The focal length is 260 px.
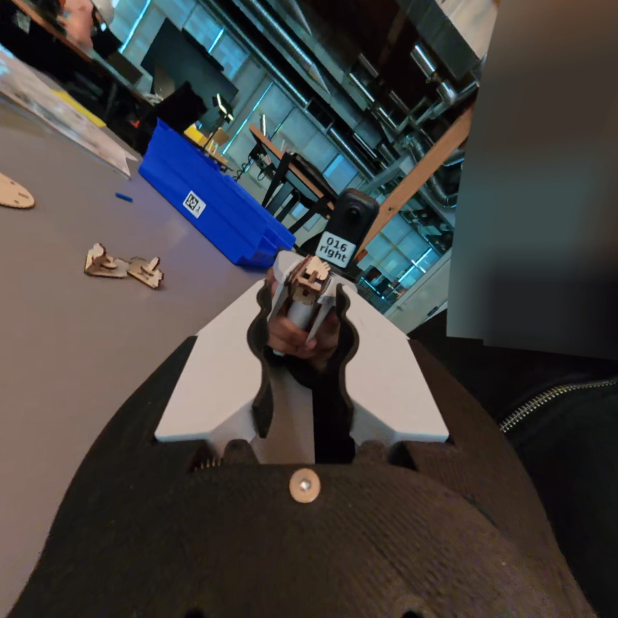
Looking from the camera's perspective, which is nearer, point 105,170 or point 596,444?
point 596,444

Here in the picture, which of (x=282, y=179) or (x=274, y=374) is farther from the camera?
(x=282, y=179)

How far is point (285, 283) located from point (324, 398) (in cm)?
19.4

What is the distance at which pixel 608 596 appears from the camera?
4.67 inches

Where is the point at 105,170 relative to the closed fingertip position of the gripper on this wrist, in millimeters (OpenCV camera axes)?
(-306, -194, 237)

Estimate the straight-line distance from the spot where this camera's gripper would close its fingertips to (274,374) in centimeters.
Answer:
16.5

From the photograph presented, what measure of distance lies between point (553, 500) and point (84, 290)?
333mm

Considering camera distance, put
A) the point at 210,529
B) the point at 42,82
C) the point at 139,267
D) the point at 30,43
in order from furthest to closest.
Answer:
1. the point at 30,43
2. the point at 42,82
3. the point at 139,267
4. the point at 210,529

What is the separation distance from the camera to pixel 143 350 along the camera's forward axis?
0.610 ft

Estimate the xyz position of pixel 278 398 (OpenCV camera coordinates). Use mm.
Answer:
(-30, 89, 258)

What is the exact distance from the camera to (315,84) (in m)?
4.57

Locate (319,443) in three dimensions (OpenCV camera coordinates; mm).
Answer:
(11, 135, 260)

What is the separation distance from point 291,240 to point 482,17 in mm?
2671

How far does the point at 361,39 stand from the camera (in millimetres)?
3546

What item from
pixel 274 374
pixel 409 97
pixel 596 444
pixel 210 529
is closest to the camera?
pixel 210 529

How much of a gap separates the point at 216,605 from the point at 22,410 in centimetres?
13.6

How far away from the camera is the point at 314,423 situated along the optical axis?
0.936ft

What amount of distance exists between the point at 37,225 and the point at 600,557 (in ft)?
1.35

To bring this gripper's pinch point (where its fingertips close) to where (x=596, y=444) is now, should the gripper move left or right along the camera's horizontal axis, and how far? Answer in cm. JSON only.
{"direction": "right", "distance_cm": 17.1}

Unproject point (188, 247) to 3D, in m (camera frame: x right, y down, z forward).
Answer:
(-0.182, -0.093, 0.393)

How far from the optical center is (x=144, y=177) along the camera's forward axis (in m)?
0.49

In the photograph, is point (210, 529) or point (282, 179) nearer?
point (210, 529)

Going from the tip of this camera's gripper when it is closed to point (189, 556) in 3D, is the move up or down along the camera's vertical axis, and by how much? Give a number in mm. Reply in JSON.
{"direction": "down", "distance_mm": 54}

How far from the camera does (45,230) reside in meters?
0.21

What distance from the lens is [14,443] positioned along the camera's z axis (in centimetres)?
10.5

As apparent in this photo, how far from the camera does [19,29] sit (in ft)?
5.19

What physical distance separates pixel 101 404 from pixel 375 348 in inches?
5.81
